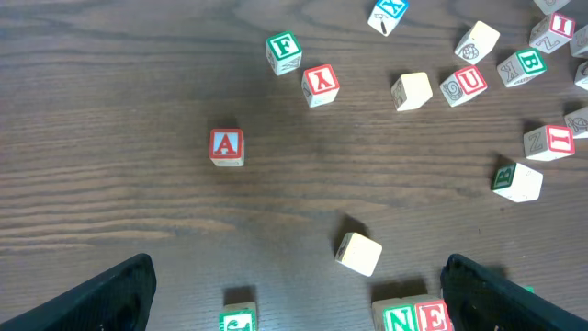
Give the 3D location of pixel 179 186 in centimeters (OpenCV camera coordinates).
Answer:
(-11.8, 2.1, 30.2)

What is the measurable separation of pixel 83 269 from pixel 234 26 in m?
0.301

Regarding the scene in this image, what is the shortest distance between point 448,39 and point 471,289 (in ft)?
1.249

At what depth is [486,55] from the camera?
0.372 meters

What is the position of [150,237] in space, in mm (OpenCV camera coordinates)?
(-141, 70, 288)

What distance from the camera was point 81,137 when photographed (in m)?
0.305

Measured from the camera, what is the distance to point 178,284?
280 mm

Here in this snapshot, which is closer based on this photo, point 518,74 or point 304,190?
point 304,190

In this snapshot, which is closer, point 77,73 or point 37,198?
point 37,198

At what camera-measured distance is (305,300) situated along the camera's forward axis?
0.941 ft

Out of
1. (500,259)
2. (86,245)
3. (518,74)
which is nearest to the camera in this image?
(86,245)

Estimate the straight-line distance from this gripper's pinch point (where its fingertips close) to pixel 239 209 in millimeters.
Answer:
214

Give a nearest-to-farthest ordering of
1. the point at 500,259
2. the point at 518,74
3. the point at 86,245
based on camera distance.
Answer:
the point at 86,245 → the point at 500,259 → the point at 518,74

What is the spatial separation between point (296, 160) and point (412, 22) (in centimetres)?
23.5

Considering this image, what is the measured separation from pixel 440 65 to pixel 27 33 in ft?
1.561

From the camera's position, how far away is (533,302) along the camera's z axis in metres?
0.063

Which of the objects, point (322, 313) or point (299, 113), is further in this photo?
point (299, 113)

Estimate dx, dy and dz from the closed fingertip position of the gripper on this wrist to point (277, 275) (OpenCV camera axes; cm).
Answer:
(-1.7, 7.3, 19.5)

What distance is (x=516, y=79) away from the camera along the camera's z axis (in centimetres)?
34.6

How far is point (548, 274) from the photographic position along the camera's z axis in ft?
1.027

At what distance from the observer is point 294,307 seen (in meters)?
0.284

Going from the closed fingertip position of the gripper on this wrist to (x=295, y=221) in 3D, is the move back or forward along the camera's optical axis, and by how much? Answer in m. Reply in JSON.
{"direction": "forward", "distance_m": 0.209}

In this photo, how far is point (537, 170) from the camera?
340mm

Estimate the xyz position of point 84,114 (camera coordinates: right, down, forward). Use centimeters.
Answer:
(-22.3, -5.4, 31.1)

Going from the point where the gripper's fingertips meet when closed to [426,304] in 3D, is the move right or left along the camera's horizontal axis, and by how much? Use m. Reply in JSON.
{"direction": "right", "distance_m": 0.119}

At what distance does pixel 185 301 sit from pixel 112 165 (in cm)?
15.4
